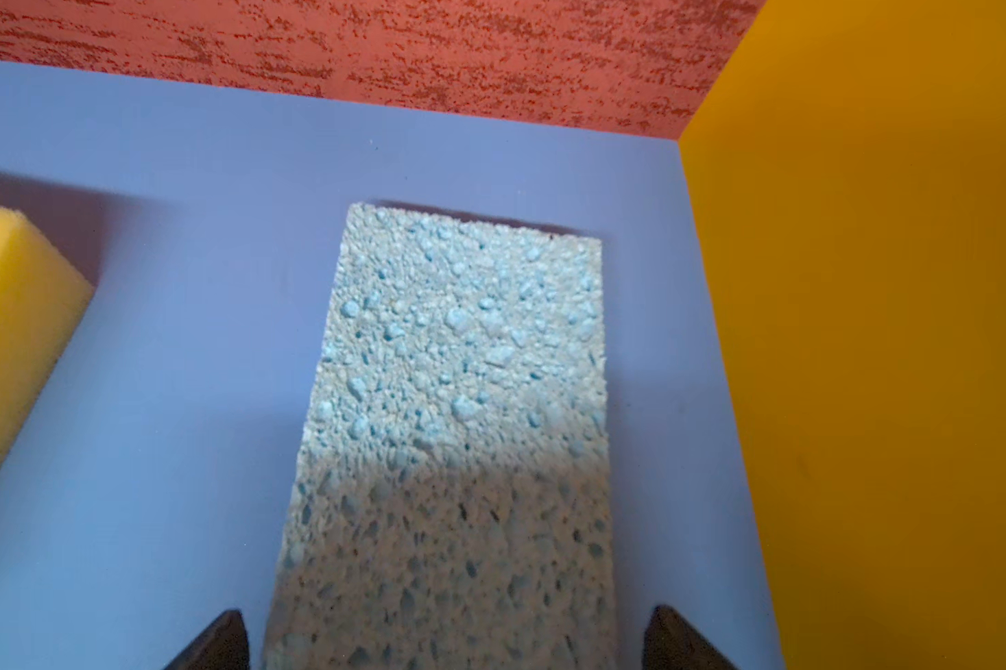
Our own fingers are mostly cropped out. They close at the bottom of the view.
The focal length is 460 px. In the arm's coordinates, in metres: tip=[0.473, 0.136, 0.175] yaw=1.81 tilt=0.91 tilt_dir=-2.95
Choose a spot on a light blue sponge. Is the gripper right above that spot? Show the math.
Light blue sponge: pixel (459, 438)
Going straight down, the gripper lands at: (432, 637)
Gap right in the picture ≈ 0.007 m
Gap up in the picture ≈ 0.042 m
Picture right, in the arm's axes = (cos(yaw), sin(yaw)) = (cos(1.81), sin(1.81)) = (-0.237, 0.972)
Picture up, in the arm's axes = (-sin(yaw), cos(yaw)) = (-0.972, -0.237)
Move = gap right · picture right + gap up · picture up = 0.007 · (-0.237, 0.972) + 0.042 · (-0.972, -0.237) = (-0.042, -0.003) m
Target = tip + move = (0.473, 0.136) + (-0.042, -0.003) = (0.431, 0.133) m
Length of the move = √((-0.042)² + (-0.003)²) = 0.042 m
Lined up (within 0.02 m)? 0.042 ≥ 0.02, so no
